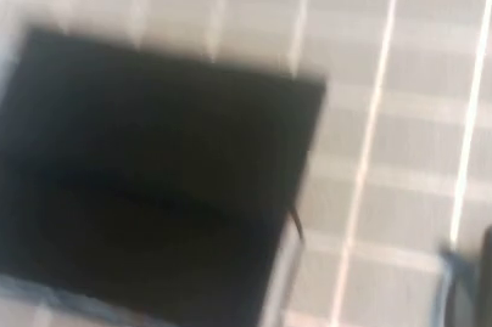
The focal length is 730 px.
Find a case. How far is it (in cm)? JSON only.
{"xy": [139, 191], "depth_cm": 35.2}
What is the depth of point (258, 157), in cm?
34.3
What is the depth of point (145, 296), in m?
0.335
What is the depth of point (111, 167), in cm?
35.7
